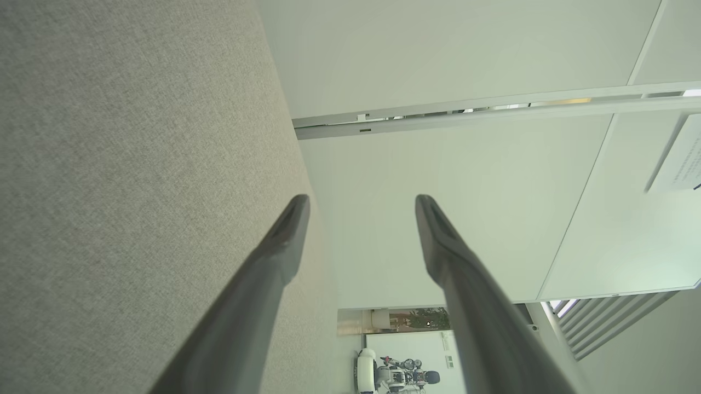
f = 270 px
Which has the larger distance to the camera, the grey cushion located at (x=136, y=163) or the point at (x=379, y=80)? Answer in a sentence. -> Of the grey cushion located at (x=136, y=163) and the point at (x=379, y=80), the more remote from the camera is the point at (x=379, y=80).
